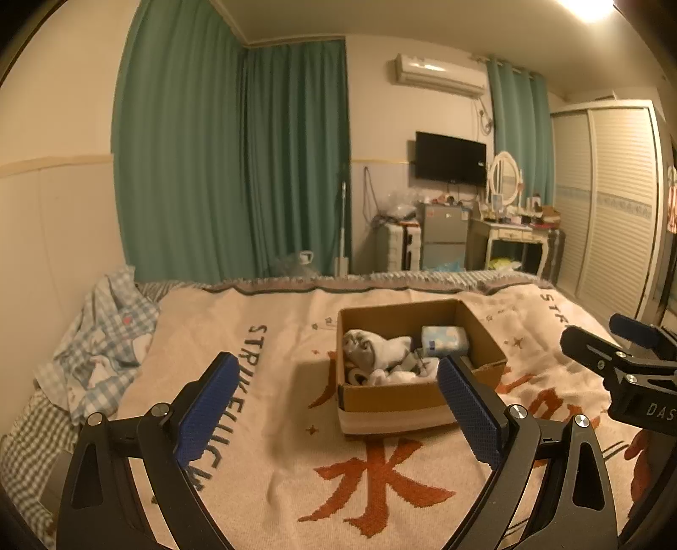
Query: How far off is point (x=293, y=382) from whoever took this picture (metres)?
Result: Close to 0.425 m.
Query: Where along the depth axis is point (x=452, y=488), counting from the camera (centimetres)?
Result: Close to 21.5 cm.
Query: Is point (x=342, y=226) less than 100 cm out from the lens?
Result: no
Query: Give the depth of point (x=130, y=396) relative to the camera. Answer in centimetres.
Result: It's 26.1 cm away.
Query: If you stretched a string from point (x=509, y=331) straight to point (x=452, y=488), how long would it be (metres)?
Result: Roughly 0.384 m in a straight line.
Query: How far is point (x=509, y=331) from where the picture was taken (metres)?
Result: 0.477 m or so.
